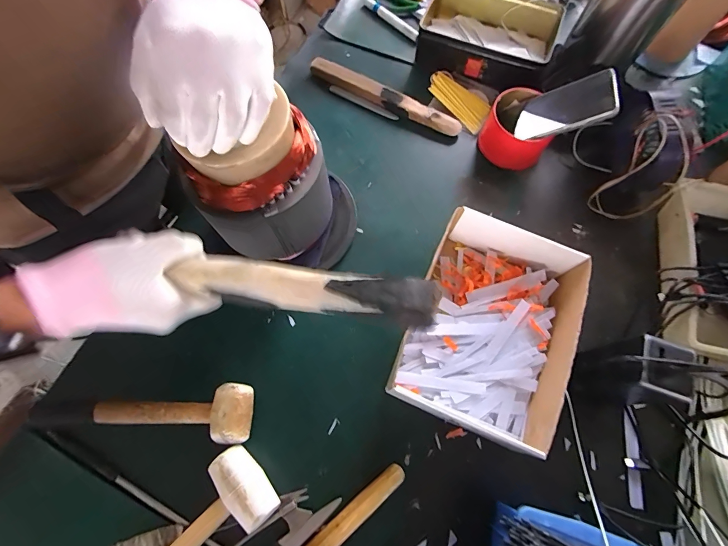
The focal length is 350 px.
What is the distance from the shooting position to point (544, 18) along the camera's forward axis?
61.2cm

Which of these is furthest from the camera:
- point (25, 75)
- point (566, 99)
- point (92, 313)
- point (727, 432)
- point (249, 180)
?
point (566, 99)

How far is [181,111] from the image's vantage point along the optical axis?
265mm

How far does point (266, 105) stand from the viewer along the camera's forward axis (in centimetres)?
28.5

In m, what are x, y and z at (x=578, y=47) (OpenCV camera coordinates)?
(0.348, -0.366, 0.574)

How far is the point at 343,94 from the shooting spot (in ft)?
2.028

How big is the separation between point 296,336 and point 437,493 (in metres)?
0.252

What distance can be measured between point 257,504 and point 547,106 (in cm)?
64.3

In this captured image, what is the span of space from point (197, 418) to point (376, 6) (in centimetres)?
76.8

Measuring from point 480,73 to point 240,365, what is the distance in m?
0.603

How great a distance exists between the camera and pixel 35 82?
0.707 ft

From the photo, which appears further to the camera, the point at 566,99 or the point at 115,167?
the point at 566,99

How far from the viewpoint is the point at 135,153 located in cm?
44.5

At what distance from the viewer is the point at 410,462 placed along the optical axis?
41.7cm

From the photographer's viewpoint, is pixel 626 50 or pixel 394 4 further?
pixel 394 4

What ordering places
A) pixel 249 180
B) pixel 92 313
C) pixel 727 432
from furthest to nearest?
pixel 727 432
pixel 249 180
pixel 92 313

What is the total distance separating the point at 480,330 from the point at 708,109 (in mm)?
576

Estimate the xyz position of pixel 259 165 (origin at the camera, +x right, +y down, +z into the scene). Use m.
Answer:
(-0.098, -0.101, 0.333)

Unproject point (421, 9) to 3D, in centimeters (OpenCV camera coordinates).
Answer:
(11.0, -50.9, 68.3)

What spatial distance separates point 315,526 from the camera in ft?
1.263

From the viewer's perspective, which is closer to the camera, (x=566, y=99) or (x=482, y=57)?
(x=566, y=99)

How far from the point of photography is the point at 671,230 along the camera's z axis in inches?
20.14

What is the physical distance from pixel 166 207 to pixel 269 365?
0.310 metres
